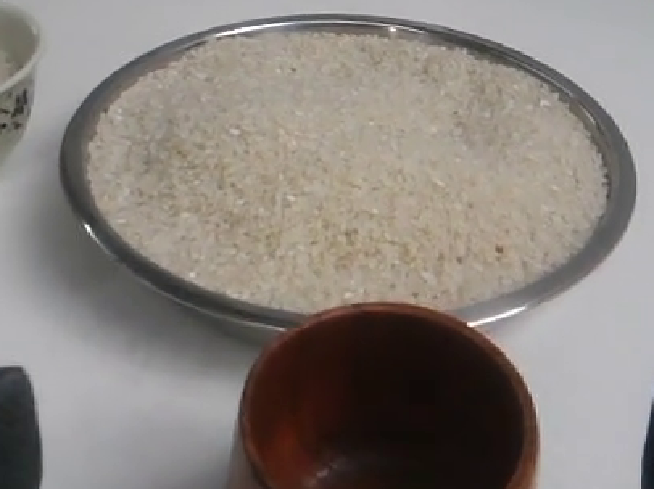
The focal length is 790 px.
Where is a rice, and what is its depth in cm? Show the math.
Position in the image: (308, 172)
Edges: (89, 177), (601, 166)
Span in pixels = √((601 - 89)² + (177 - 166)²) = 512 px
Real span ≈ 21.2 cm
Distance = focal length × real span / span in pixels = 790 × 21.2 / 512 = 32.7 cm
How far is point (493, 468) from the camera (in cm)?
19.7
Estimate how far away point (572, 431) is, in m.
0.272
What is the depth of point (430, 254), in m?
0.287
